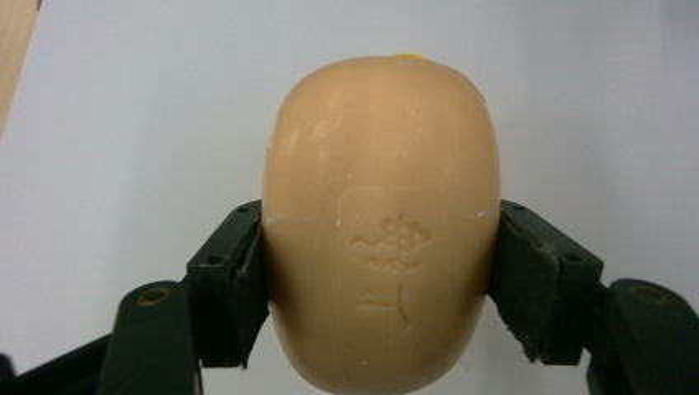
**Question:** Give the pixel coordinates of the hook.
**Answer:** hook not found

**Question:** Is the surface at (89, 349) further back in the scene than the surface at (506, 94)?
**Answer:** no

**Question:** Distance from the surface at (655, 241) to the surface at (604, 186) in cm? No need to be exact. Leave out the unit.
**Answer:** 3

